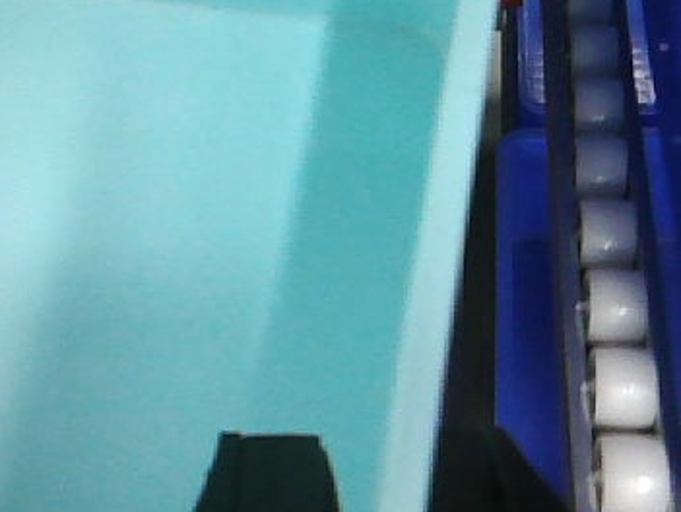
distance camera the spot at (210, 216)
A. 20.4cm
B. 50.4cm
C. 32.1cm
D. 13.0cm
A
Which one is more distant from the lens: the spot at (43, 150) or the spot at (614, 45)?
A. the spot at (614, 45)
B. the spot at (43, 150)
A
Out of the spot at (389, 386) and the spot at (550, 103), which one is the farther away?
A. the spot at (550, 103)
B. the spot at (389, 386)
A
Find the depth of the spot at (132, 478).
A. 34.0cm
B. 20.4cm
B
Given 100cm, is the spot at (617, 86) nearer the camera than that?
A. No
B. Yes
B
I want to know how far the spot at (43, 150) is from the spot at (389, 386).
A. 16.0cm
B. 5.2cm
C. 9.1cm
C
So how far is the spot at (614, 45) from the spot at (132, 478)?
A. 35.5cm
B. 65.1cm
A
